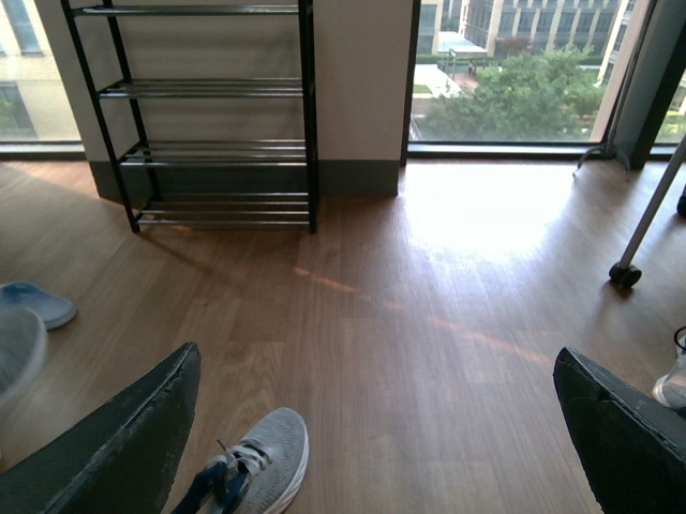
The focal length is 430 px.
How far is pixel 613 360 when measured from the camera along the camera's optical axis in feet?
2.545

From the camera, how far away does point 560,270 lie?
101.0cm

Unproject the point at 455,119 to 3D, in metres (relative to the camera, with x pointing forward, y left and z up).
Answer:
(1.639, -0.430, 0.551)

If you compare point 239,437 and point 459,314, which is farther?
point 459,314

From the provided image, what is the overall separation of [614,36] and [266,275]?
1463 millimetres

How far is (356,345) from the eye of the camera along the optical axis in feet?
2.644

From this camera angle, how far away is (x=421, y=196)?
53.39 inches

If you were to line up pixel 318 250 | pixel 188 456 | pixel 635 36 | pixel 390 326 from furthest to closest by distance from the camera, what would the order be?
pixel 635 36 → pixel 318 250 → pixel 390 326 → pixel 188 456

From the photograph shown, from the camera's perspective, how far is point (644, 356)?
788mm

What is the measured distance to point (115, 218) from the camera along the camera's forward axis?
48.96 inches

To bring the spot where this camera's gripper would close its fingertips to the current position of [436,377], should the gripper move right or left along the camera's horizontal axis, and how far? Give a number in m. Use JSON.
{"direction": "right", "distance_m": 0.155}

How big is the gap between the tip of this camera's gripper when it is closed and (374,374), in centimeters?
67.4

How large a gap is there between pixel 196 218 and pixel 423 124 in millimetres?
936

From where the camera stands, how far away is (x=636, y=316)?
87.8 cm

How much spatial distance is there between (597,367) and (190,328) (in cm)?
84.8

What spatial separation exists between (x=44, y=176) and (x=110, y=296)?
88.4cm

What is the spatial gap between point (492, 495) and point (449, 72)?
1414 mm

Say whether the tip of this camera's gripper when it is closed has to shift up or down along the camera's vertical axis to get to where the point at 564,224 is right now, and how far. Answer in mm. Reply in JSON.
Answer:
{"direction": "up", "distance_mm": 129}

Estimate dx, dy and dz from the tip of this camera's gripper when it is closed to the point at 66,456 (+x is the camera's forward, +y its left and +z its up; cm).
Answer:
(-3.7, 4.9, -0.7)

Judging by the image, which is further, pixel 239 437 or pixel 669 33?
pixel 669 33

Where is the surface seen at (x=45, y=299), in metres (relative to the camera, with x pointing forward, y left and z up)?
(0.896, 0.631, -0.079)

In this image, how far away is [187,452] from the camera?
630mm

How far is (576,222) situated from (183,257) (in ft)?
3.535

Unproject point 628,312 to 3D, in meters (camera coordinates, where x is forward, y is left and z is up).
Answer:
(0.890, -0.600, -0.105)

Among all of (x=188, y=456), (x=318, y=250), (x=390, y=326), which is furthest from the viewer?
(x=318, y=250)

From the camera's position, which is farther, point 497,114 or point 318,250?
point 497,114

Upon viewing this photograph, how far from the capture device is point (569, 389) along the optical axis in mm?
92
